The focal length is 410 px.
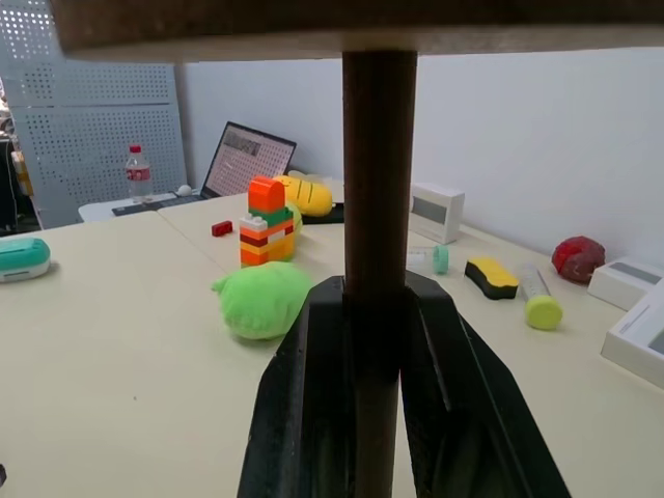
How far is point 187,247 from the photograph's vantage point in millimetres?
554

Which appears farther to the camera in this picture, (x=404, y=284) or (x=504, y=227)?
(x=504, y=227)

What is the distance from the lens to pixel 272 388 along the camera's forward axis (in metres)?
0.065

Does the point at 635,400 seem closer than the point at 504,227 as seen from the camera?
Yes

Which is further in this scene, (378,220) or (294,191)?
(294,191)

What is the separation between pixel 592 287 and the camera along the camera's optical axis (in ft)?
1.596

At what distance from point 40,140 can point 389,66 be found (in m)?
1.493

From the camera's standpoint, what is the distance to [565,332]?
0.418 metres

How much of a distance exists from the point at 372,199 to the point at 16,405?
349 millimetres

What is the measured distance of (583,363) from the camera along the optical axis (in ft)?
1.236

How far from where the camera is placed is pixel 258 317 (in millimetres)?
352

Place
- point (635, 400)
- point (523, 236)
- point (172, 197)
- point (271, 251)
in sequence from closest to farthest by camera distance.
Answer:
point (635, 400) → point (271, 251) → point (523, 236) → point (172, 197)

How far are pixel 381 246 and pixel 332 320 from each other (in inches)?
0.65

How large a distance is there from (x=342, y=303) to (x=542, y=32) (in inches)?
2.09

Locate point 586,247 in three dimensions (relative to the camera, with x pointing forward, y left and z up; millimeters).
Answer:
(502, -323, -3)

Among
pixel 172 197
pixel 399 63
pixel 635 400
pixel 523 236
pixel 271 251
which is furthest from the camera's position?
pixel 172 197

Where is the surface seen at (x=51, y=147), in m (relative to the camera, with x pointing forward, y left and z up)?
(1.247, 0.865, 0.304)

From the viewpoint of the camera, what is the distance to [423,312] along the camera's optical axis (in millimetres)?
73

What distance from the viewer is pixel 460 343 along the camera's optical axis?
67 millimetres

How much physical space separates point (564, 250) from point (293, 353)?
1.766 feet

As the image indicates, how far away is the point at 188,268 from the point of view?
1.631 feet

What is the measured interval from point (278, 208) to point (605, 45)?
43.7cm

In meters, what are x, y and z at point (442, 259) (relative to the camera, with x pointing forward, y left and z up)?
(0.506, -0.143, -0.018)
